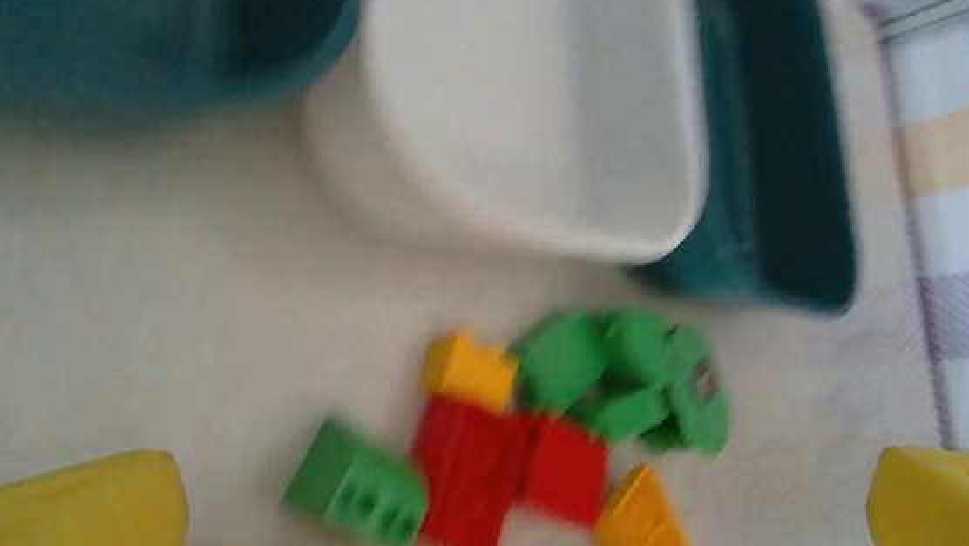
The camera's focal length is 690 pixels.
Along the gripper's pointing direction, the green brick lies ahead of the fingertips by 74 mm.
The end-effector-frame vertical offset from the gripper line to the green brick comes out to 79 mm down.
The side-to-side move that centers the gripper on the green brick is 46 mm to the left.
